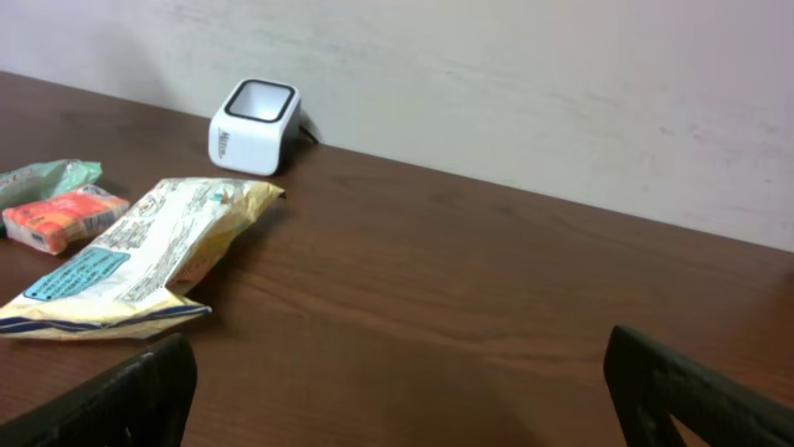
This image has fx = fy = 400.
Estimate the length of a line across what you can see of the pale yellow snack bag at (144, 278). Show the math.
Physical size ≈ 19.3 cm
Edge pixels: (69, 338), (265, 183)
Size in pixels = √((265 - 69)² + (338 - 183)²) = 250 px
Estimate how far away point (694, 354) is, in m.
0.367
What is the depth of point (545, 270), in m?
0.442
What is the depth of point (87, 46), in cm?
61.1
